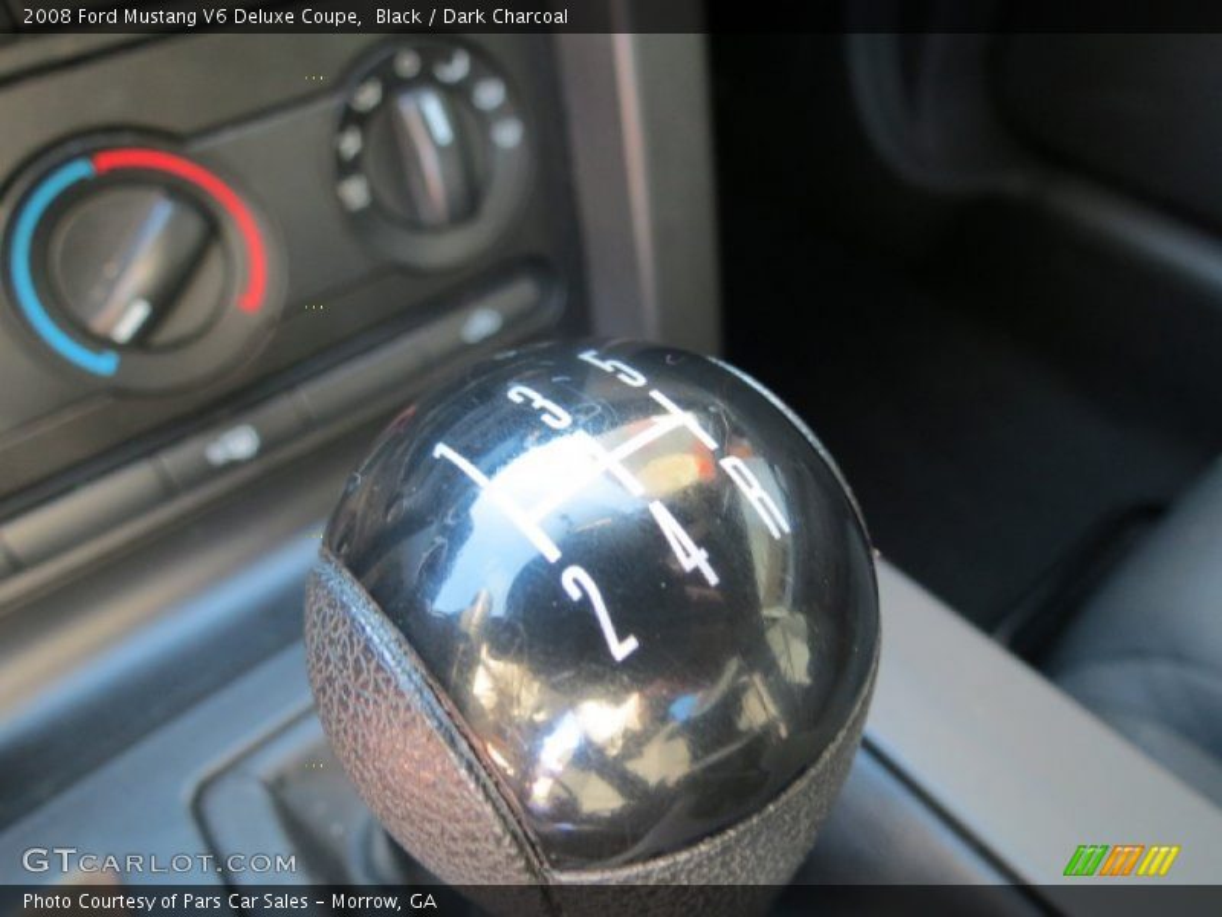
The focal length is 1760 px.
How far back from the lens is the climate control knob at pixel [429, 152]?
The climate control knob at pixel [429, 152] sits about 0.358m away.
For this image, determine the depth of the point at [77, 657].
0.342m.
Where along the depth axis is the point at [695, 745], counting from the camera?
That's 0.259m.
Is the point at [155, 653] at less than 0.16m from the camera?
No.
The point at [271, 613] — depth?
I'd say 0.359m.
